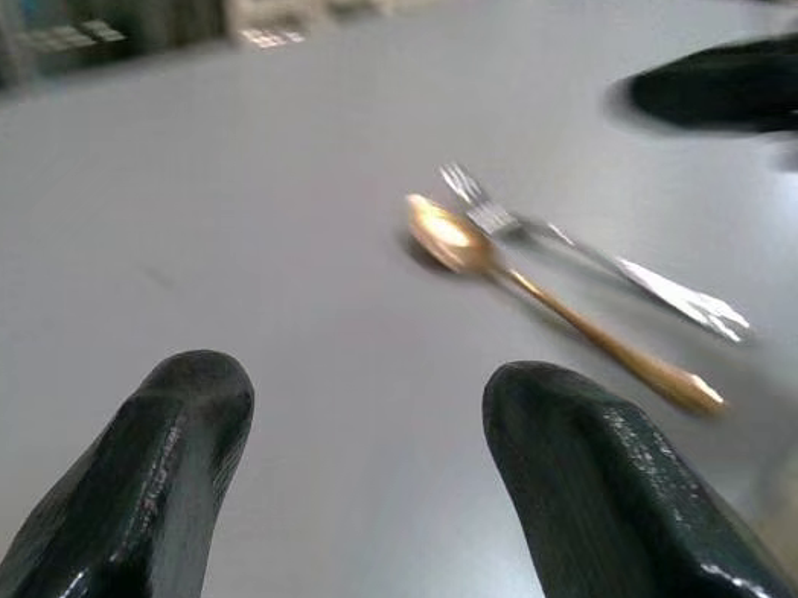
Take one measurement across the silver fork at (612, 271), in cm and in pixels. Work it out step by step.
Physical span ≈ 18.7 cm
Edges: (451, 188), (742, 339)
Span in pixels = √((742 - 451)² + (339 - 188)²) = 328 px
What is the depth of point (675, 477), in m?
0.064
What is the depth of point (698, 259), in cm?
33.1
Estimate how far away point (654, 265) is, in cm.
32.8
